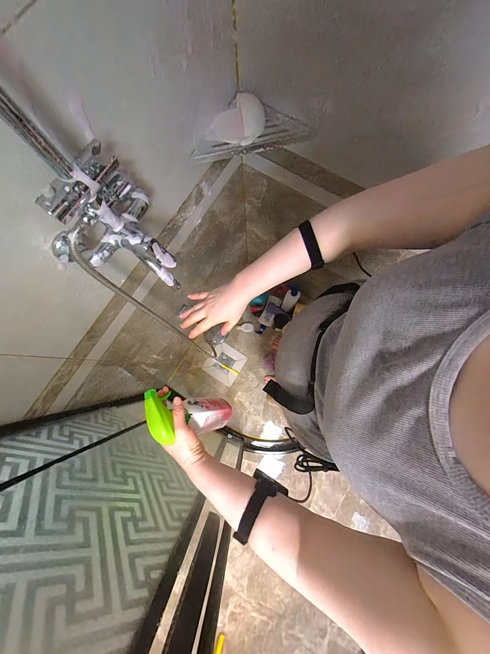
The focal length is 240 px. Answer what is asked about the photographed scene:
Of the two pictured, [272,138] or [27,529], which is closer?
[27,529]

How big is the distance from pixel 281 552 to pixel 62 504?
0.41 metres

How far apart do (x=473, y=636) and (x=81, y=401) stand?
90.6cm

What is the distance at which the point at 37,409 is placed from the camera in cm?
59.9

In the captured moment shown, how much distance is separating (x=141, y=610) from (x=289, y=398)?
40.0cm

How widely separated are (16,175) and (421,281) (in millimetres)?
513

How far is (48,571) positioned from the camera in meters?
0.35

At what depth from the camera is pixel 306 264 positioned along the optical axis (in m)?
0.43

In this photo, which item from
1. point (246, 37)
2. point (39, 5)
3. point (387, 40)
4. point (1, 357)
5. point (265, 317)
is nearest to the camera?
point (39, 5)

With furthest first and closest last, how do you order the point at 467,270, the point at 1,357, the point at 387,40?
the point at 1,357
the point at 387,40
the point at 467,270

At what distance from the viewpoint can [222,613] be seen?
4.216ft

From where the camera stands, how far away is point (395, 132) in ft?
1.70

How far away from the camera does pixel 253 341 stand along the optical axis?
5.040 feet

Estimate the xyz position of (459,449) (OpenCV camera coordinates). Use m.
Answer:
(0.157, 0.089, 0.174)

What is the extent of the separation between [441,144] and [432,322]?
0.56 m

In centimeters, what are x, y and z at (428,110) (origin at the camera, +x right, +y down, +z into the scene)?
(35.7, -41.9, 46.3)

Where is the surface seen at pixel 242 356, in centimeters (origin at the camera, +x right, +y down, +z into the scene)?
(-1.4, 18.8, 153.6)

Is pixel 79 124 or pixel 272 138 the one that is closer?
pixel 79 124

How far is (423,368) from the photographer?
21.0cm

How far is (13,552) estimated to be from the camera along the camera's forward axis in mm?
346

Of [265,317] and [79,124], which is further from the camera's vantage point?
[265,317]

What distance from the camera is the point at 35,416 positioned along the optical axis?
1.974ft

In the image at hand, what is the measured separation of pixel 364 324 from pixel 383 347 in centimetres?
3.6
